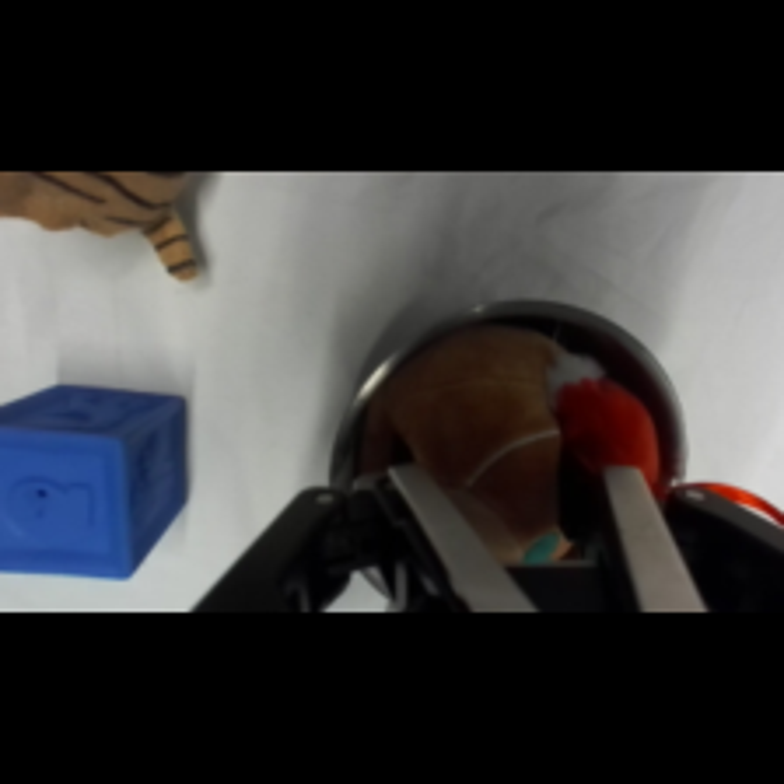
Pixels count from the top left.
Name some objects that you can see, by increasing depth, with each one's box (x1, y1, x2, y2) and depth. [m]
1. striped tiger toy: [0, 172, 200, 280], 0.129 m
2. blue cube: [0, 385, 186, 578], 0.141 m

